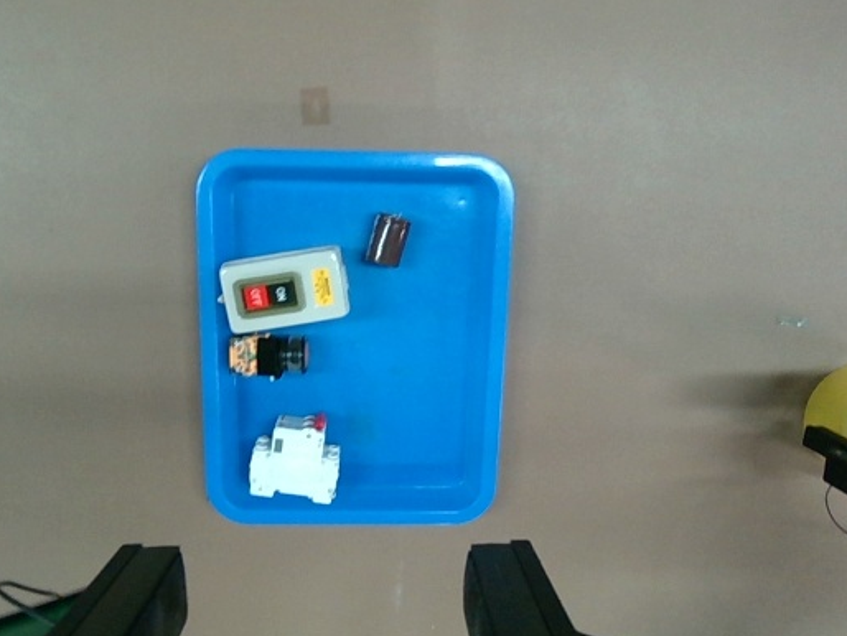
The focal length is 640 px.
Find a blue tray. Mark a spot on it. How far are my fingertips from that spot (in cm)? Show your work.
Where the fingertips would meet: pixel (326, 578), depth: about 16.4 cm
Blue tray: pixel (406, 371), depth: about 59.0 cm
Ahead = object depth - fingertip depth = 59.0 - 16.4 = 42.6 cm
Right of the fingertips: about 4.7 cm
Down from the fingertips: about -3.0 cm
Distance = sqrt(ahead^2 + right^2 + down^2) = sqrt(42.6^2 + 4.7^2 + (-3.0)^2) = 43.0 cm
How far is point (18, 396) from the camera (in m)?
0.585
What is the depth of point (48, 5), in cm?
51.5
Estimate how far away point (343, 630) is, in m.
0.646
